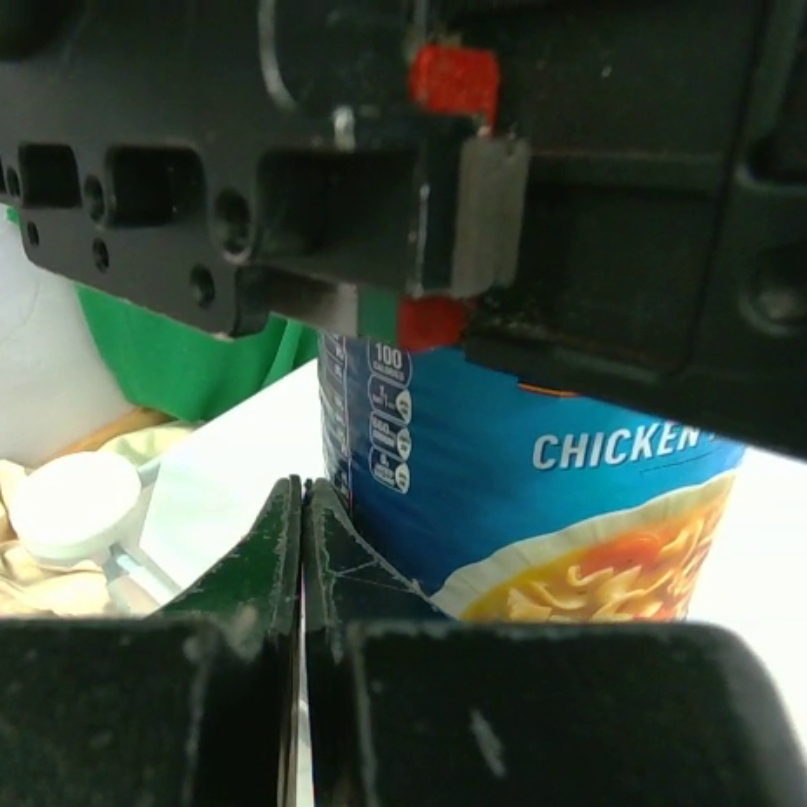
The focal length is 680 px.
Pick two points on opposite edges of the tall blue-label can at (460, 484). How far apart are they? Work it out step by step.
Actual span ≈ 7.5 cm
Edges: (324, 440), (700, 562)
Span in pixels = √((700 - 324)² + (562 - 440)²) = 395 px
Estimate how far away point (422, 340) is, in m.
0.051
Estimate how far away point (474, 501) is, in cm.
11.6
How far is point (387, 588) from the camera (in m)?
0.086
